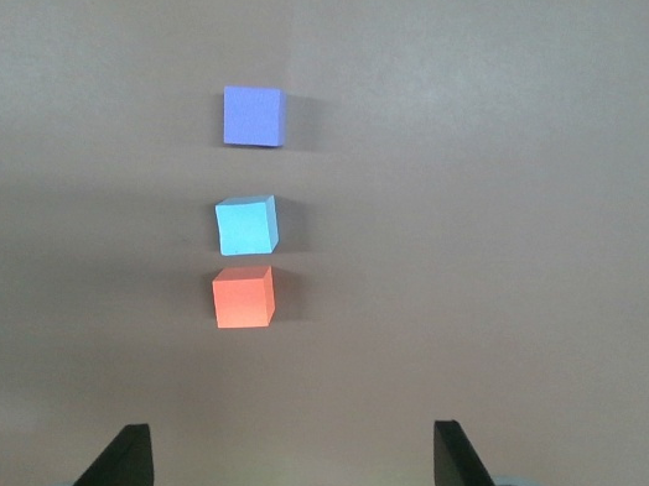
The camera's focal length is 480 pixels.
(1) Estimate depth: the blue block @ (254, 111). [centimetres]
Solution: 51.4 centimeters
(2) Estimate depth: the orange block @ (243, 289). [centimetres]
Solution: 56.8 centimeters
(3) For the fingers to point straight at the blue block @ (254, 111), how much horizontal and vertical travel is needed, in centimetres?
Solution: 6.1 centimeters to the left and 17.2 centimeters up
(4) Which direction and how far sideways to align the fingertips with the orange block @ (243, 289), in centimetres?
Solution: 8.2 centimeters to the left
